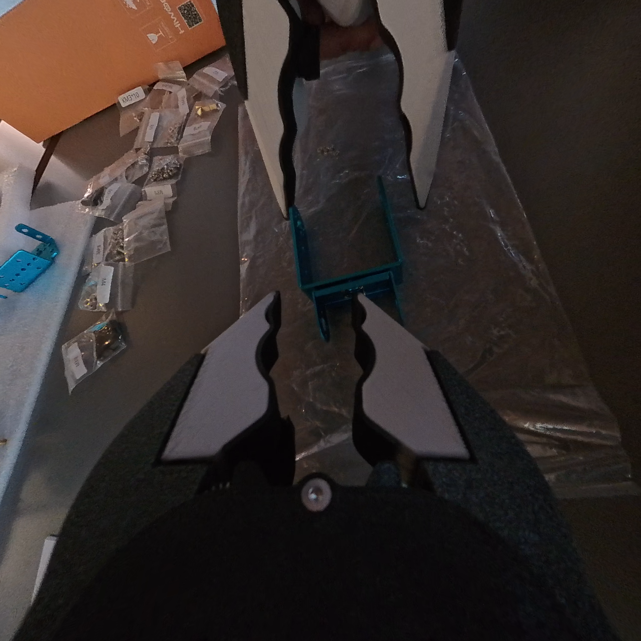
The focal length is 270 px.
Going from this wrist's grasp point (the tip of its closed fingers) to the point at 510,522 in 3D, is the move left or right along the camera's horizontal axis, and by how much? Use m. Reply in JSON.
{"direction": "right", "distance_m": 0.036}

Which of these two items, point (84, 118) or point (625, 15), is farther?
point (84, 118)

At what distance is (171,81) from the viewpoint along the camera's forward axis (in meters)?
0.285

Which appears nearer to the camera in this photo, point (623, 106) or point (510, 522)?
point (510, 522)

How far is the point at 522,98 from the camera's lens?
0.165m

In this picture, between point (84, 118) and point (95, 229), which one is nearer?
point (95, 229)

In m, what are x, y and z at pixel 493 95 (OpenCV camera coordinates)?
(0.110, -0.144, 0.172)

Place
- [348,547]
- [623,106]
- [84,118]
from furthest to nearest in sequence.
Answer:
1. [84,118]
2. [623,106]
3. [348,547]

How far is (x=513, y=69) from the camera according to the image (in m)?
0.173

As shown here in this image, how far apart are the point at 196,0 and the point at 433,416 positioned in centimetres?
38.3

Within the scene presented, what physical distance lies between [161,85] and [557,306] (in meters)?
0.401

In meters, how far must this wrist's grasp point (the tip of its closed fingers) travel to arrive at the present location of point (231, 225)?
0.106

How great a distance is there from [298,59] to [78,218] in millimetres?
260

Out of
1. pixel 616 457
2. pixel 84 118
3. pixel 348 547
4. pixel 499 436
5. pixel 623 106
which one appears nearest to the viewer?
pixel 348 547

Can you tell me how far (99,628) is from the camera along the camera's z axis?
3.7 cm

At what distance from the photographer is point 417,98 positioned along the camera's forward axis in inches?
4.90

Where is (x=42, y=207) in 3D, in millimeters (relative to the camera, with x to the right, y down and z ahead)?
(-309, -126, 298)

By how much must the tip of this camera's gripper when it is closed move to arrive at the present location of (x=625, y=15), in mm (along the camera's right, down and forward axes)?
(182, -167, 8)

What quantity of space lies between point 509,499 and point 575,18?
282 mm

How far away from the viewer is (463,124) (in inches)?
6.78

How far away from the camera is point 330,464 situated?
141 mm

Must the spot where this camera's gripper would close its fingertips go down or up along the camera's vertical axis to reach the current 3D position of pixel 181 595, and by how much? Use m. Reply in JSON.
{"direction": "down", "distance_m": 0.055}

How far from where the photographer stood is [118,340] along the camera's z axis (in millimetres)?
205

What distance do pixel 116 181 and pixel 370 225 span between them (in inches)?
10.12

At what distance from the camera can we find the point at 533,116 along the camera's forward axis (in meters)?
0.160

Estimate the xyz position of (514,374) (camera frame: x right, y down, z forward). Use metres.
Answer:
(0.092, 0.026, 0.128)

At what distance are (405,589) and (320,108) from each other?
27.2cm
